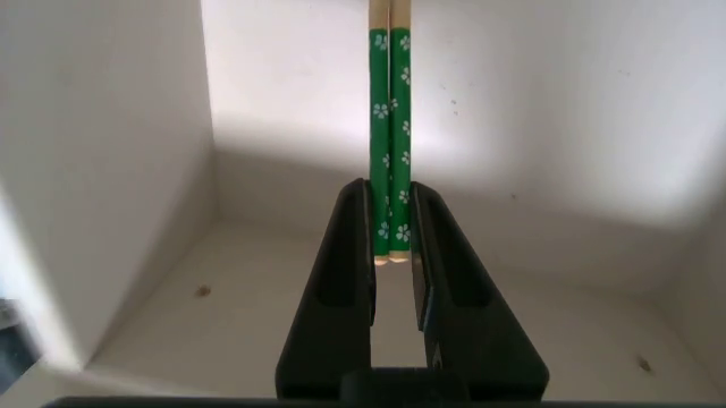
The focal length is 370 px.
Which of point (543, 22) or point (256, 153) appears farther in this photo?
point (256, 153)

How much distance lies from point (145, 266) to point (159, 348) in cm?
4.5

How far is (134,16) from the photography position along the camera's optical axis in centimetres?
16.2

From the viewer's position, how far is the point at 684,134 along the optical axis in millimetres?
200

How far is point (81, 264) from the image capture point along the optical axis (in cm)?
15.7

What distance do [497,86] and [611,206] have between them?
11.2 cm

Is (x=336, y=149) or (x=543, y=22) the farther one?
(x=336, y=149)

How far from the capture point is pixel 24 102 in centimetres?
12.1

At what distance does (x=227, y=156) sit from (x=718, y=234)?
309mm

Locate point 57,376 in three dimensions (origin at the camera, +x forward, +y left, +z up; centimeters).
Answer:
(17.6, 14.5, -8.3)

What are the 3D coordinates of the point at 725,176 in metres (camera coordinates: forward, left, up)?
(0.205, -0.202, 0.015)

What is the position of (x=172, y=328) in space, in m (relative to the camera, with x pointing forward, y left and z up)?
(0.201, 0.103, -0.068)

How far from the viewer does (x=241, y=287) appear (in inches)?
9.06

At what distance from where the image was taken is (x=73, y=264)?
0.15 metres

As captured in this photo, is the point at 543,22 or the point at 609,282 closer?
the point at 543,22

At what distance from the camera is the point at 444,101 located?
0.711 feet

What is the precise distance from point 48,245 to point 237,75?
5.43 inches

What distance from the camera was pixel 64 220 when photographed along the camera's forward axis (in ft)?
0.47

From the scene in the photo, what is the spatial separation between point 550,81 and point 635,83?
41 mm

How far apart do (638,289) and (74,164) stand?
1.103 ft

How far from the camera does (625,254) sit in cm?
25.1
